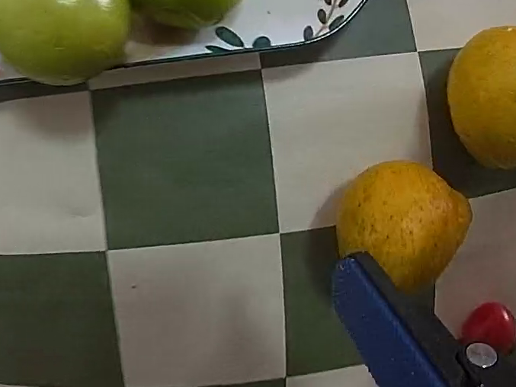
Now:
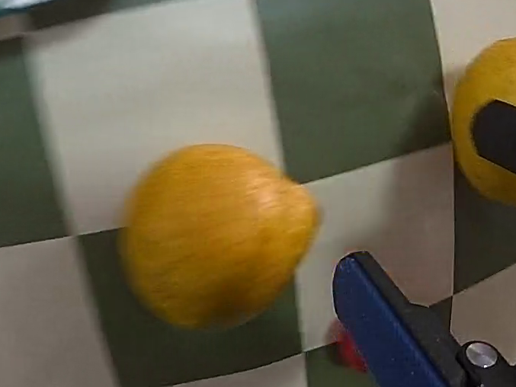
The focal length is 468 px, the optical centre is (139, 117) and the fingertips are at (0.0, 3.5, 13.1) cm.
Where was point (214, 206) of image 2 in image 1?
[410, 202]
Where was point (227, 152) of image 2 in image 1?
[413, 168]
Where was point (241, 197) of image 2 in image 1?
[426, 197]
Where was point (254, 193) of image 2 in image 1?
[433, 195]
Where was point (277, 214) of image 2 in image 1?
[446, 212]
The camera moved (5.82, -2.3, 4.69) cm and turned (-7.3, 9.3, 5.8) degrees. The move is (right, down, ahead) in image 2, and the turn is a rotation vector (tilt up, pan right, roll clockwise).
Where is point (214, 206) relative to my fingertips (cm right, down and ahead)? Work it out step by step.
Match in image 1: (410, 202)
Lens distortion: too large to triangulate
Estimated depth ~ 12.1 cm
Right of the camera = (x - centre x) * depth / focal length = (214 - 139) * 12.1 / 468 = 1.9 cm
Down from the camera = (y - centre y) * depth / focal length = (206 - 117) * 12.1 / 468 = 2.3 cm
From the fingertips = (right, down, depth) - fingertips = (1.9, 2.3, 12.1) - (0.0, 3.5, 13.1) = (1.9, -1.2, -1.0) cm
Is that point where the fingertips would close? maybe
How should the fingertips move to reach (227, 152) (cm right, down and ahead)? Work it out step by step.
Match in image 1: (413, 168)
Lens distortion: too large to triangulate
Estimated depth ~ 13.4 cm
Right of the camera = (x - centre x) * depth / focal length = (227 - 139) * 13.4 / 468 = 2.5 cm
Down from the camera = (y - centre y) * depth / focal length = (152 - 117) * 13.4 / 468 = 1.0 cm
From the fingertips = (right, down, depth) - fingertips = (2.5, 1.0, 13.4) - (0.0, 3.5, 13.1) = (2.5, -2.5, 0.3) cm
Is that point where the fingertips would close? no
